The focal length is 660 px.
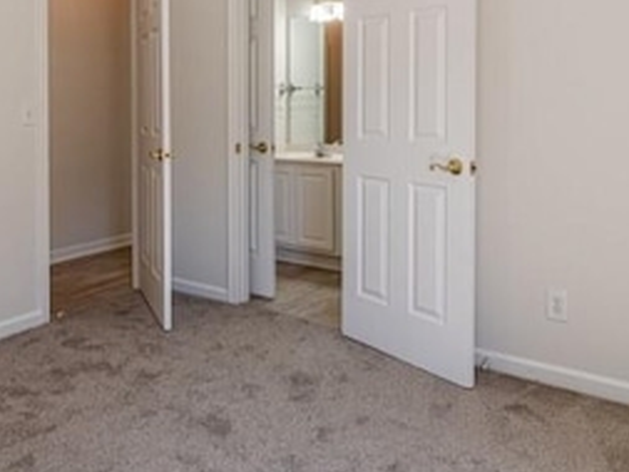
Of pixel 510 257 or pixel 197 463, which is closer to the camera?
pixel 197 463

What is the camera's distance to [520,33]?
309 cm

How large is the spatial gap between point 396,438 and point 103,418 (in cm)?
109

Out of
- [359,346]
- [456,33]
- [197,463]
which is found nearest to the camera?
[197,463]

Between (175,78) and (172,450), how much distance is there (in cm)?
240

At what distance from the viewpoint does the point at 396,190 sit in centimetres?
334

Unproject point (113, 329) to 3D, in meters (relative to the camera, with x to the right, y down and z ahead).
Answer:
(-1.10, 0.50, 3.56)

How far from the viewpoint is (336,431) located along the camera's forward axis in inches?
107

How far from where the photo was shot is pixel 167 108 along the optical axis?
3457mm

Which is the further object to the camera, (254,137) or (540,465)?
(254,137)

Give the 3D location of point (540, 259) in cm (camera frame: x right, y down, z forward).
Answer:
(94, 7, 325)

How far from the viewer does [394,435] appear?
8.92ft

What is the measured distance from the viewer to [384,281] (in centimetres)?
348

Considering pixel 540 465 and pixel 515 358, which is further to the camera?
pixel 515 358

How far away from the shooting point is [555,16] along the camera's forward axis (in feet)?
9.88

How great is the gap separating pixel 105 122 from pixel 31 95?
6.99 feet

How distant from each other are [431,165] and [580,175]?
586 millimetres

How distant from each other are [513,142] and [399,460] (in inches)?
58.5

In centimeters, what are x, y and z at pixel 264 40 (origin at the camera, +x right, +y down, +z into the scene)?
(-32, -125, 413)

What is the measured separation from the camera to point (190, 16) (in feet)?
12.8

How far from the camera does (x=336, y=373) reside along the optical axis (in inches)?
128

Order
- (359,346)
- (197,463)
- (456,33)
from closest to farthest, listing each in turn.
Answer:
(197,463) < (456,33) < (359,346)

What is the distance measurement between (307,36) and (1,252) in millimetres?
3212
